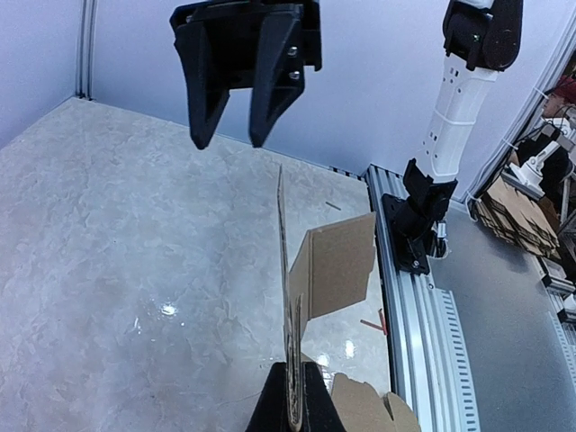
The point at <87, 284> vs the point at <307, 109>: is the first one nearer the camera? Return JSON.
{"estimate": true}
Depth to the point at <194, 351>, please. Report lengths in m. Return JSON.
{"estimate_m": 0.309}
Give me the depth of the point at <103, 197>. Report lengths in m. Return JSON.
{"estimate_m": 0.414}
Would you say the point at <238, 28> lies more than 0.3 m from where the camera is? Return JSON.
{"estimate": false}
Depth estimate for the point at <509, 142>, please. Report lengths in m. Return JSON.
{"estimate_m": 0.621}
I'd like the distance from the camera to the point at <367, 184>. Report lengths in m. Return JSON.
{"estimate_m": 0.703}
How far is the point at <87, 284> from the point at <307, 109>? Report lengths in m. Return JSON.
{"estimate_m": 0.539}
